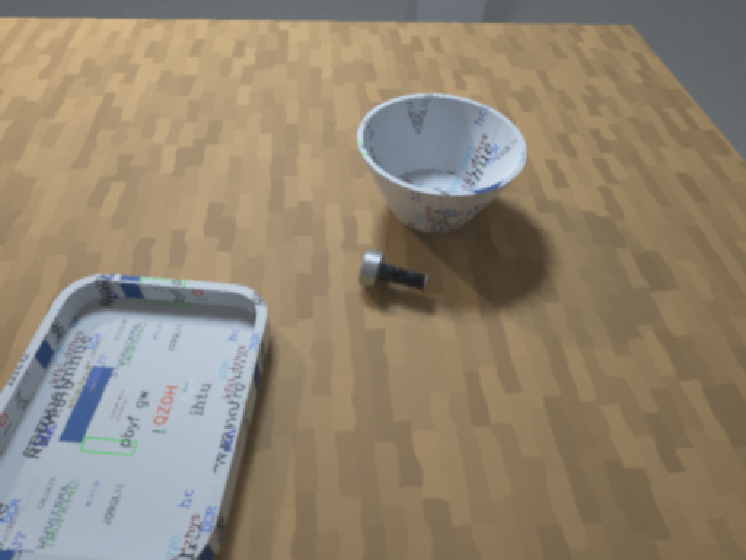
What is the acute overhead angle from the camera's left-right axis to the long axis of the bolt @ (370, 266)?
16 degrees

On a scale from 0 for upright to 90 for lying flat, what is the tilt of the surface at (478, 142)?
25 degrees

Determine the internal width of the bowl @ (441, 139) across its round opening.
86 millimetres

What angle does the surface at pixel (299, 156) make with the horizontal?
0 degrees

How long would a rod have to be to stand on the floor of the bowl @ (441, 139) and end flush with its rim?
40 millimetres

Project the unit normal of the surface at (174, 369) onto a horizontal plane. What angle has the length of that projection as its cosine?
90 degrees

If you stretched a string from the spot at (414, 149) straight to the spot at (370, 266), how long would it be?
101 millimetres

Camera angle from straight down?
41 degrees

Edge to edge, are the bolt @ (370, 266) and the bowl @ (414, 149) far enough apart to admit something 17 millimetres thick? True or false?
True

